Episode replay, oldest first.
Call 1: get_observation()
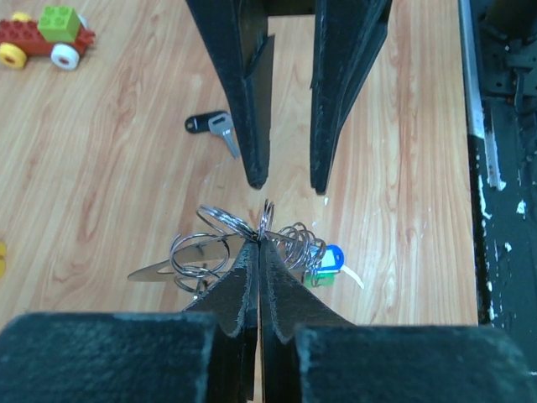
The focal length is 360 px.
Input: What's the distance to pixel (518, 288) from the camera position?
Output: 31.7 cm
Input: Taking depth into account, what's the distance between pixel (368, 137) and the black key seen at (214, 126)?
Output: 16.1 cm
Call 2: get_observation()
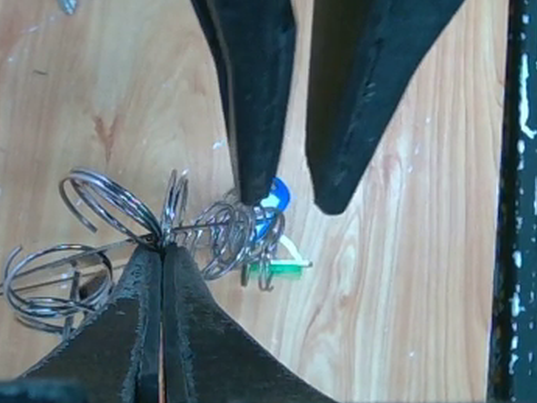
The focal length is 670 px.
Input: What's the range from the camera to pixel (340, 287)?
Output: 34.3 cm
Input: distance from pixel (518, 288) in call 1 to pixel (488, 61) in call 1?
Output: 24.8 cm
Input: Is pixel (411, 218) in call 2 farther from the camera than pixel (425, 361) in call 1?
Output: Yes
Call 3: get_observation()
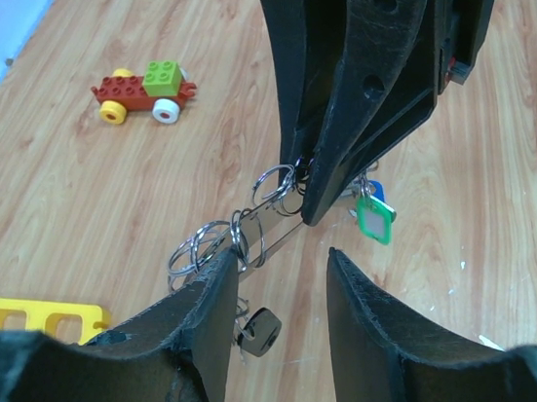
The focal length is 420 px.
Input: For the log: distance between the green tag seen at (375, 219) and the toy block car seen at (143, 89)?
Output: 32.2 cm
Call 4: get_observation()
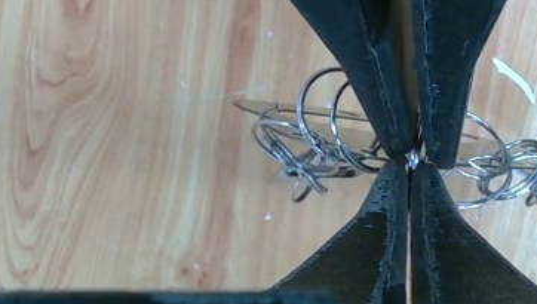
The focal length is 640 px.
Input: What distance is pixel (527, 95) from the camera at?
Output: 34.2 cm
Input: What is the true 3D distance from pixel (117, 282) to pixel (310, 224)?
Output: 11.8 cm
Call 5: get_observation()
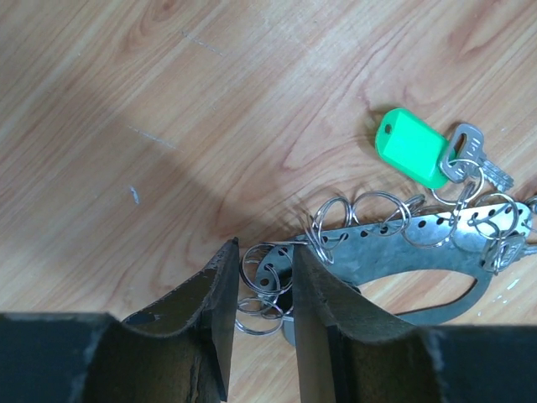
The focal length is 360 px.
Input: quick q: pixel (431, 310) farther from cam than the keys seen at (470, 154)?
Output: Yes
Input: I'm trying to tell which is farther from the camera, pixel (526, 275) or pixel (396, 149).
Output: Pixel (526, 275)
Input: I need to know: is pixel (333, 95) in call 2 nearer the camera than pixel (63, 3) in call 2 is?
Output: Yes
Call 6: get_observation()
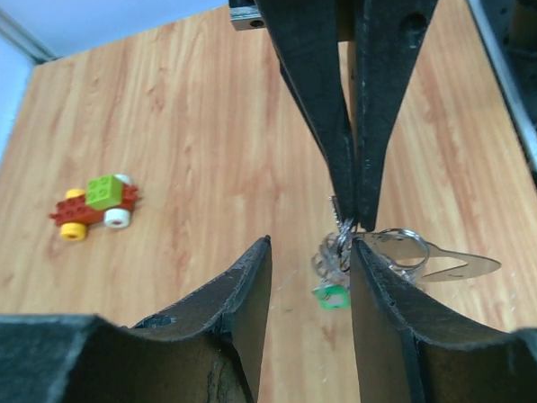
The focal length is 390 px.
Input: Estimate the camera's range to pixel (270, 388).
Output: 34.7 cm
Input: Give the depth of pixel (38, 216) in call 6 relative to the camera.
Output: 56.5 cm
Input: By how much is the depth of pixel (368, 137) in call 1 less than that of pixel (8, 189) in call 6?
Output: 23.7 cm
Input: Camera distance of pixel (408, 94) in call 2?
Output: 36.4 cm
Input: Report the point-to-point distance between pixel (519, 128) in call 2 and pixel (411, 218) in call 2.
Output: 7.9 cm
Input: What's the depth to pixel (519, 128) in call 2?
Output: 37.6 cm
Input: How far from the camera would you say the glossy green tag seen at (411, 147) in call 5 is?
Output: 14.6 cm
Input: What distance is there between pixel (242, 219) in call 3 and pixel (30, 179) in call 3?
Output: 39.9 cm
